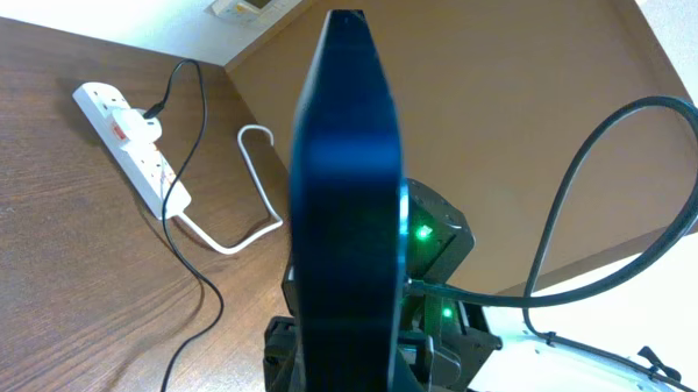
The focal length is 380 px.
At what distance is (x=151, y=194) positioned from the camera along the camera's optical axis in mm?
515

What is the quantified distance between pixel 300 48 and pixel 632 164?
752mm

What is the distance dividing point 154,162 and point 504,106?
25.91 inches

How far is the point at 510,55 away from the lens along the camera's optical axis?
75.9cm

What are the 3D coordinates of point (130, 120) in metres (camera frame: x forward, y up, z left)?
(0.493, 0.099, 0.286)

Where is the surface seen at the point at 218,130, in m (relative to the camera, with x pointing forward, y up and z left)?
(0.790, 0.136, 0.273)

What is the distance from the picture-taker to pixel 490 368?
0.30 metres

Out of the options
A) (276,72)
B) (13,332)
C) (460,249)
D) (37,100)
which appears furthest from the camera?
(276,72)

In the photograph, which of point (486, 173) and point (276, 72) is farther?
point (276, 72)

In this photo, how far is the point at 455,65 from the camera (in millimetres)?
795

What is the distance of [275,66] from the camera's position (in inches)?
37.09

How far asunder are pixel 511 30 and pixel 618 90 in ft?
0.76

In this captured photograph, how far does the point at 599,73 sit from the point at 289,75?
0.67 m

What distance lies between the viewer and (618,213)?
74.6 centimetres

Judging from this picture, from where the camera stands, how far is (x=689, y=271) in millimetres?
976

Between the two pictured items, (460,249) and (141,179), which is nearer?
(460,249)

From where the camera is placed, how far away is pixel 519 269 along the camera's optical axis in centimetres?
82.0

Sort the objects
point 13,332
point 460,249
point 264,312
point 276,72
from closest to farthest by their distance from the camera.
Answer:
point 460,249, point 13,332, point 264,312, point 276,72

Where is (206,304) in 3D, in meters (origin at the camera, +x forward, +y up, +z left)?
(0.523, -0.151, 0.199)

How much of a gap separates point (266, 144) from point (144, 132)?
45.1 cm

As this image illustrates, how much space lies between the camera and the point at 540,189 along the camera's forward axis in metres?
0.78

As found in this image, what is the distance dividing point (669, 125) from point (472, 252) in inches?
17.29
